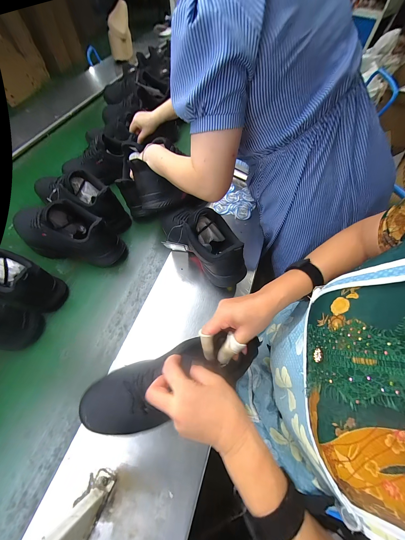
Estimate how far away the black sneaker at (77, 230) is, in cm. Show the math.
Edges: (12, 223), (125, 243)
Physical size across the line of sight ≈ 30.9 cm
Size in the image = √((125 − 12)² + (243 − 223)²) = 115 px
Focal length ≈ 200 px
Distance from the camera = focal length × physical size / size in the image = 200 × 30.9 / 115 = 53.7 cm
